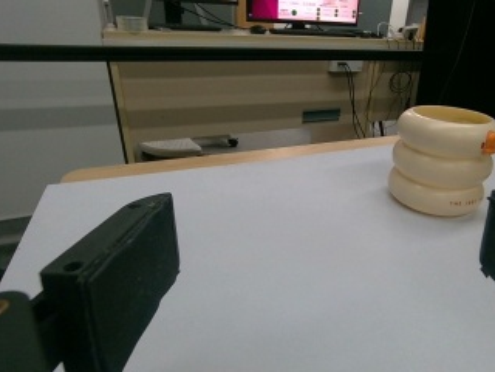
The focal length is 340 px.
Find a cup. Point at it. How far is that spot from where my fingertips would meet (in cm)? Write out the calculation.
Where the fingertips would meet: pixel (323, 208), depth ≈ 11.4 cm
Cup: pixel (444, 158), depth ≈ 32.9 cm
Ahead = object depth - fingertip depth = 32.9 - 11.4 = 21.5 cm
Right of the fingertips ≈ 13.7 cm
Down from the fingertips ≈ -3.4 cm
Total distance = √(ahead² + right² + down²) = √(21.5² + 13.7² + (-3.4)²) = 25.7 cm
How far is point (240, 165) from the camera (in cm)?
46.0
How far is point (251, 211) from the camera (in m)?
0.350
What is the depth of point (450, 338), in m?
0.215
